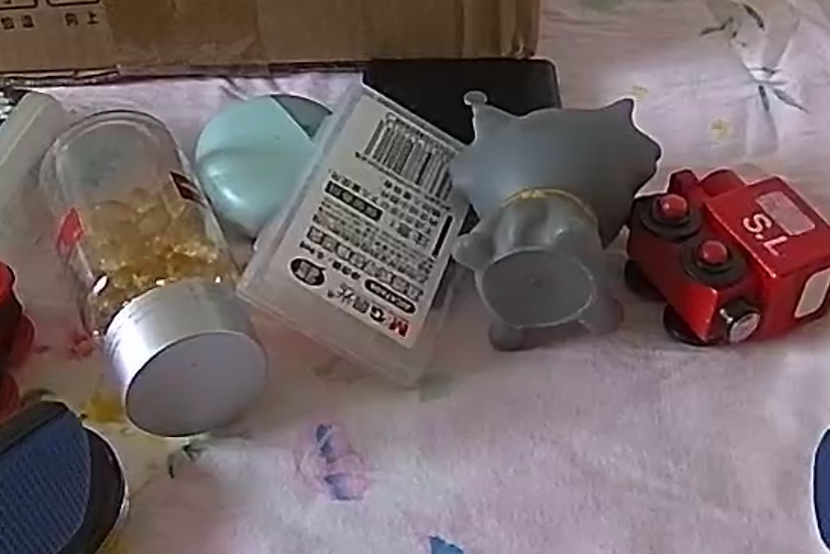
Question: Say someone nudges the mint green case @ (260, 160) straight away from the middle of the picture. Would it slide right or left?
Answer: left

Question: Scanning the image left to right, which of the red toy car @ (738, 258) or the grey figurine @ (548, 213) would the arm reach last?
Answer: the red toy car

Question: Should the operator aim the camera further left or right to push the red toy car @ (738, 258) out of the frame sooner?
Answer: left

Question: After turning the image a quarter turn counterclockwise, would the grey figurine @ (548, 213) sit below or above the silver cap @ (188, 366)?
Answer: above

